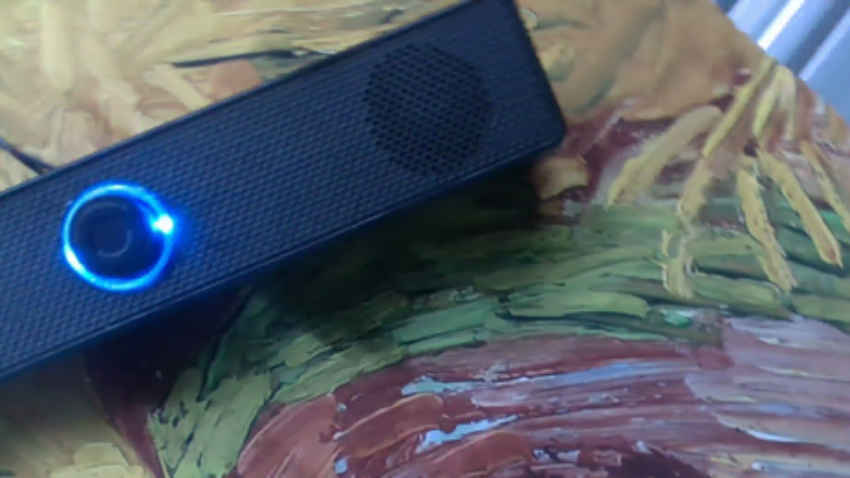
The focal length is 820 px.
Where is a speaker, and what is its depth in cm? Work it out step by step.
Location: (145, 228)
Edge pixels: (171, 123), (237, 283)
Apparent span = √((237 - 171)² + (283 - 123)²) = 173 px
Physical span ≈ 5.9 cm
Depth = focal length × physical span / apparent span = 820 × 5.9 / 173 = 28.0 cm
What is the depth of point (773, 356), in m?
0.353
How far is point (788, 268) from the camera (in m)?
0.354
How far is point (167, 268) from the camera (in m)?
0.283
